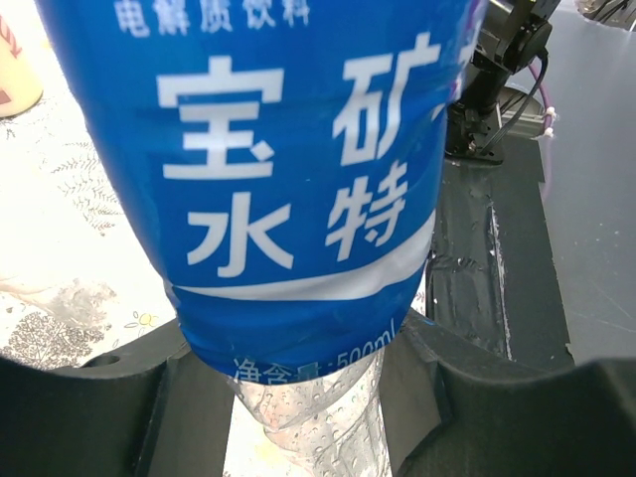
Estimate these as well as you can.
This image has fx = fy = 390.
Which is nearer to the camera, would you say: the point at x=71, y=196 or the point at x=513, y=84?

the point at x=71, y=196

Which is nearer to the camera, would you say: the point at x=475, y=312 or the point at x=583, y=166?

the point at x=475, y=312

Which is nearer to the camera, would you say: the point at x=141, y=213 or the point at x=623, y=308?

the point at x=141, y=213

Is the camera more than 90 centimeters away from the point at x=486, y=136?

no

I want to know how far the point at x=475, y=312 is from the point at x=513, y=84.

33.3 centimeters

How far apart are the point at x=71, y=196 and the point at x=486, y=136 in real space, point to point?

44.1 centimeters

